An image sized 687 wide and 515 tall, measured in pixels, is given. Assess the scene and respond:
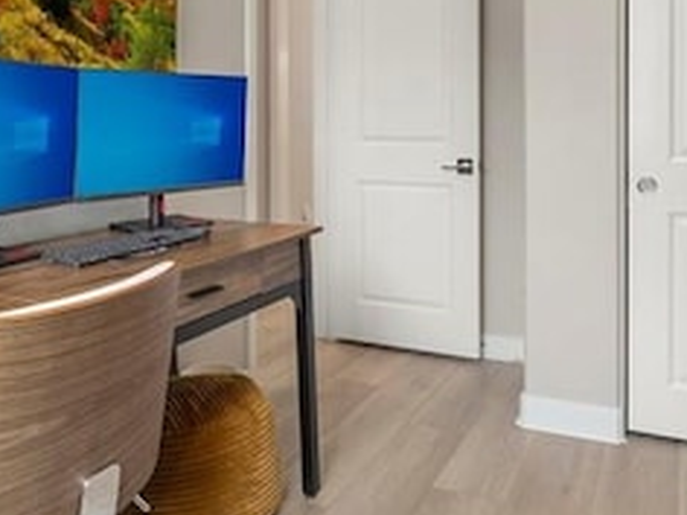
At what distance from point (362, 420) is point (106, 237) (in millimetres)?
1316

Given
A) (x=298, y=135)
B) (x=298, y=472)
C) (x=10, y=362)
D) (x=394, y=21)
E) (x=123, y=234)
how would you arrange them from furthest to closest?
(x=298, y=135) > (x=394, y=21) > (x=298, y=472) > (x=123, y=234) > (x=10, y=362)

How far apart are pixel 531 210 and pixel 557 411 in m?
0.74

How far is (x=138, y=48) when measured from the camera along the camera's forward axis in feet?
7.31

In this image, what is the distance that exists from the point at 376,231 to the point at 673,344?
1.46 meters

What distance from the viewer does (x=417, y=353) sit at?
3.65m

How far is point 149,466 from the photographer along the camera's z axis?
1383mm

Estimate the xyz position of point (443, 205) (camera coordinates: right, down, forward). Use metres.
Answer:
(0.48, -0.28, 3.42)

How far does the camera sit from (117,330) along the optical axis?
3.72ft

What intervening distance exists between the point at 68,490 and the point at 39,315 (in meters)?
0.32

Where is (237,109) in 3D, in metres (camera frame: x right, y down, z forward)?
(-0.35, -0.51, 2.34)

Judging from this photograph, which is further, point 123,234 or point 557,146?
point 557,146

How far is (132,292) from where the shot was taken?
1136 mm

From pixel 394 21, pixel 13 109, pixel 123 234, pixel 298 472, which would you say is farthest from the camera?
pixel 394 21

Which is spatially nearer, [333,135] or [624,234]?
[624,234]

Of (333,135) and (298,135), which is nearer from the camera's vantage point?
(333,135)

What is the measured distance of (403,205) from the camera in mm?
3513

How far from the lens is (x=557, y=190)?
2643 millimetres

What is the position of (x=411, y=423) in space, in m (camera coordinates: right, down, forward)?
(0.26, 0.60, 2.88)

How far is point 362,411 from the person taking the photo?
2986 mm

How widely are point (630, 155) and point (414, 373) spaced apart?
1.41 m

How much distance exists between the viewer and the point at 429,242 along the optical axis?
3494mm

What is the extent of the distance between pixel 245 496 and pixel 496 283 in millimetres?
1846
